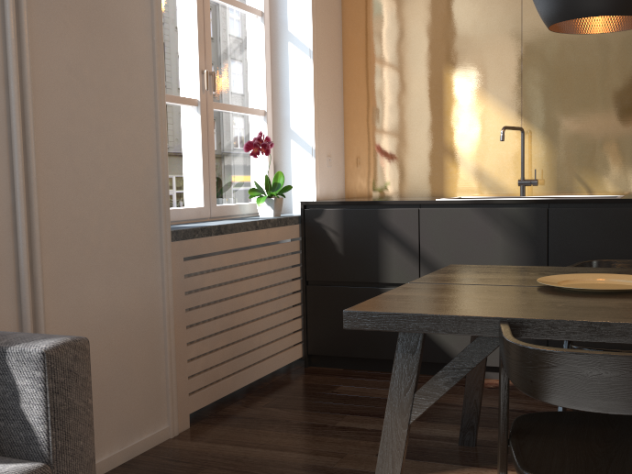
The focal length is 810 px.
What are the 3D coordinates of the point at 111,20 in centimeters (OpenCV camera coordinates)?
(-71, -75, 287)

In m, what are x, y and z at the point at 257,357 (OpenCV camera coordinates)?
(-0.28, 0.57, 3.86)

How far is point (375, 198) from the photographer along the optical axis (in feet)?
15.1

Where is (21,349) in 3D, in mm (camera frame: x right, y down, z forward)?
(-638, 245, 1785)

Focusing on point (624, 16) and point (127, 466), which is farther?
point (127, 466)

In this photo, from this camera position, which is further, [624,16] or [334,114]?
[334,114]

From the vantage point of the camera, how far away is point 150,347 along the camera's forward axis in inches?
121

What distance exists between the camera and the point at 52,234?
260cm

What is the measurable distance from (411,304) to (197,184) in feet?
41.0

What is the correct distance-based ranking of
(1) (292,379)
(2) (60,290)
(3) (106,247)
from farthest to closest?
(1) (292,379)
(3) (106,247)
(2) (60,290)

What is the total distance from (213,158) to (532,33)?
1.89 metres

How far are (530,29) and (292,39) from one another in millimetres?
1306

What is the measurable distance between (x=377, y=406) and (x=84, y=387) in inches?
74.9

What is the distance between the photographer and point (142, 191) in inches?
119

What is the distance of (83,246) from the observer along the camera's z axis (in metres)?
2.73

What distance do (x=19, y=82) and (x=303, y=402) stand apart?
1872 mm

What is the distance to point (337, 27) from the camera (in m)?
4.78

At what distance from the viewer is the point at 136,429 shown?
118 inches

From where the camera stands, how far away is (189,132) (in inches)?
1021

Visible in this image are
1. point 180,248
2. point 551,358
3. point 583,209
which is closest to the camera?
point 551,358

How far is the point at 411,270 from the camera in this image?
4054 mm

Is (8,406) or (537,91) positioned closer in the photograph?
(8,406)

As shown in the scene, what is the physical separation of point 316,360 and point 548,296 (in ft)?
7.75
